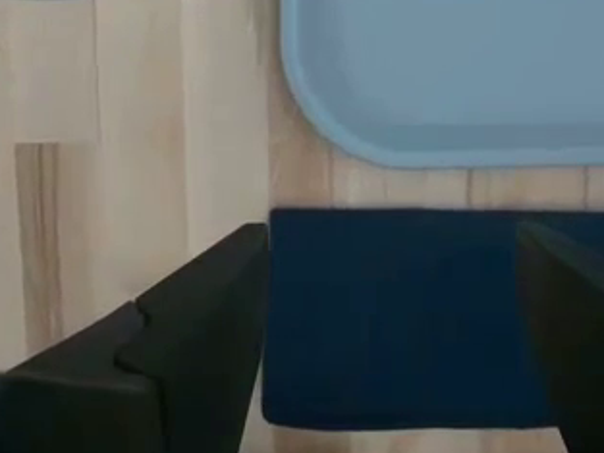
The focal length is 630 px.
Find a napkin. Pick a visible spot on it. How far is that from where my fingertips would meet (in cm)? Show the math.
Where the fingertips would meet: pixel (392, 245), depth ≈ 10.9 cm
Napkin: pixel (386, 309), depth ≈ 34.5 cm
Ahead = object depth - fingertip depth = 34.5 - 10.9 = 23.6 cm
Right of the fingertips ≈ 2.0 cm
Down from the fingertips ≈ 7.6 cm
Total distance = √(ahead² + right² + down²) = √(23.6² + 2.0² + 7.6²) = 24.9 cm
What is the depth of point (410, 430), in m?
0.361
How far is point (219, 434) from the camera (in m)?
0.078
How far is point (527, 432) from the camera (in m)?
0.370
